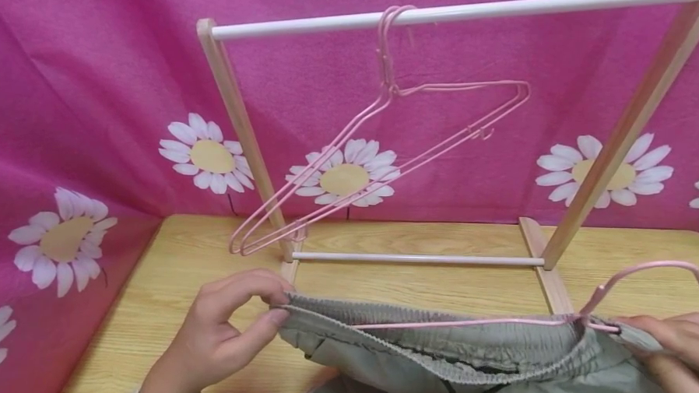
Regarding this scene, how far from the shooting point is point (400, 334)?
365 mm

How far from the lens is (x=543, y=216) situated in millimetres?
743

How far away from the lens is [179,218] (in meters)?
0.785

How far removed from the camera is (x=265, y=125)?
530 mm

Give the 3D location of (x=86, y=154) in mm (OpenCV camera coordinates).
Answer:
(-370, -66, 516)

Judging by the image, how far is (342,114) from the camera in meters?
0.545

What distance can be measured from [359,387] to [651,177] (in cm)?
54.2

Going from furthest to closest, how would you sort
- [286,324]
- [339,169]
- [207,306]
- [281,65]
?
[339,169] > [281,65] > [286,324] > [207,306]

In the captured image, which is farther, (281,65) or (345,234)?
(345,234)

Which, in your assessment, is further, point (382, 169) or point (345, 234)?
point (345, 234)

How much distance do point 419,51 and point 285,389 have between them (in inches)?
20.89

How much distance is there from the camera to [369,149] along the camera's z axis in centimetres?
60.4

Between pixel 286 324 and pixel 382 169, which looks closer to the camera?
pixel 286 324

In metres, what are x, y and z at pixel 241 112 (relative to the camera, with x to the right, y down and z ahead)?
(-0.126, -0.108, 0.448)

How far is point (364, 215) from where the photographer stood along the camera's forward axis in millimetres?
748

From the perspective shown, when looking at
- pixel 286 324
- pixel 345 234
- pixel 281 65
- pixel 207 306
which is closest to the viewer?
pixel 207 306

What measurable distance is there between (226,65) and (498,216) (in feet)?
1.838

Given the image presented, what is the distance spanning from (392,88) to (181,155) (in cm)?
39.6

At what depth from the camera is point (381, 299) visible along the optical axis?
63.8 cm

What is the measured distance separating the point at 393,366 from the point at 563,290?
1.235ft

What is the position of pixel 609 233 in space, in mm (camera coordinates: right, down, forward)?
(446, 73, 724)

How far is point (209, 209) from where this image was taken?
754 millimetres

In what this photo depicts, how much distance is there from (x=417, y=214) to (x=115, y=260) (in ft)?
1.764
